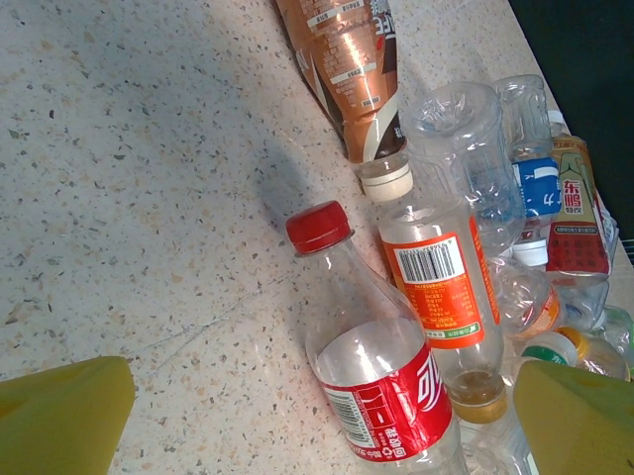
- 3D distance between pixel <612, 176> and the orange-labelled bottle seen at <441, 288>: 53 centimeters
- the orange-labelled bottle seen at <441, 288> minus pixel <228, 341> depth: 4 centimeters
- pixel <500, 21> depth: 44 centimeters
- pixel <594, 457> camera distance: 7 centimeters
- distance from camera to pixel <102, 225>: 16 centimeters
- range to pixel <416, 55>: 32 centimeters
- pixel <594, 457>–pixel <500, 21> distance: 49 centimeters
- farther target (pixel <224, 446>, pixel <612, 176>): pixel <612, 176>
